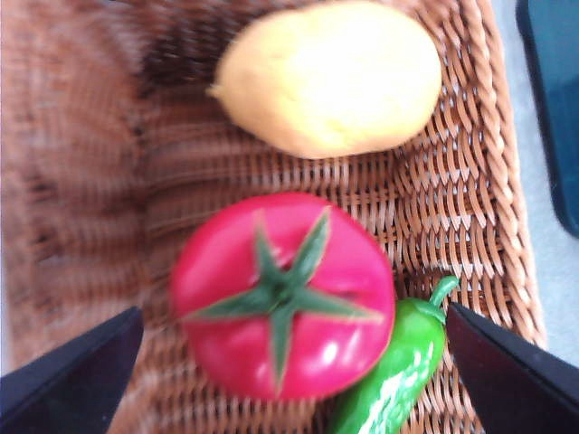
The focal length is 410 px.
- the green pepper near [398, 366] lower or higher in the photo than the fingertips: lower
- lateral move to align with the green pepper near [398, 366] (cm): right by 4.3
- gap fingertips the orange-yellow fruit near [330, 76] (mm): 87
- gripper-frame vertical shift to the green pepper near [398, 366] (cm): down by 5.1
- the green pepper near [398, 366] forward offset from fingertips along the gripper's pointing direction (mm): 38
